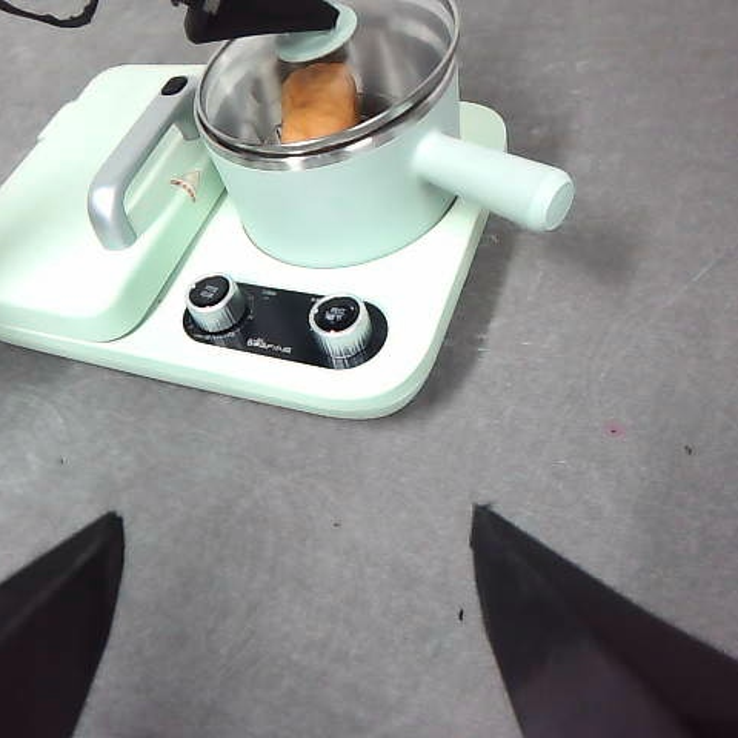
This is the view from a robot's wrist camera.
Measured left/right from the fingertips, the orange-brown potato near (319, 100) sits 1.4 cm right.
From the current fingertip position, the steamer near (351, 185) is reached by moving 3.1 cm right, 2.7 cm up and 28.7 cm forward.
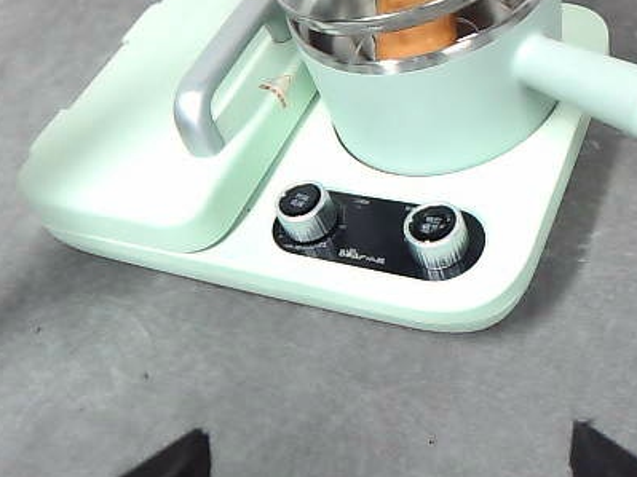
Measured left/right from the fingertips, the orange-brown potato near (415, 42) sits 1.5 cm right.
